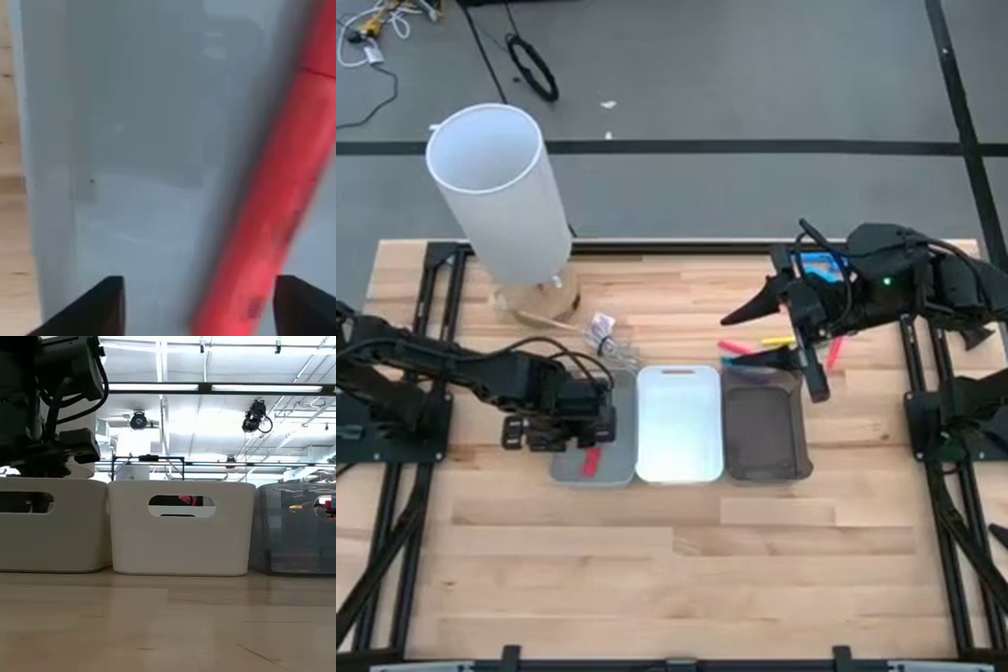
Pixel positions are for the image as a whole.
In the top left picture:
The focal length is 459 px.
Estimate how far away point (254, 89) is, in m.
0.124
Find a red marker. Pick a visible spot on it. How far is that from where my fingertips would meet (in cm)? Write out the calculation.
Where the fingertips would meet: at (204, 299), depth ≈ 11.0 cm
Red marker: at (292, 174), depth ≈ 12.3 cm
Ahead = object depth − fingertip depth = 12.3 − 11.0 = 1.3 cm
Right of the fingertips ≈ 2.5 cm
Down from the fingertips ≈ -3.1 cm
Total distance = √(ahead² + right² + down²) = √(1.3² + 2.5² + (-3.1)²) = 4.2 cm
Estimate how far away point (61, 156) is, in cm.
12.3
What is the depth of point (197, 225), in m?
0.139
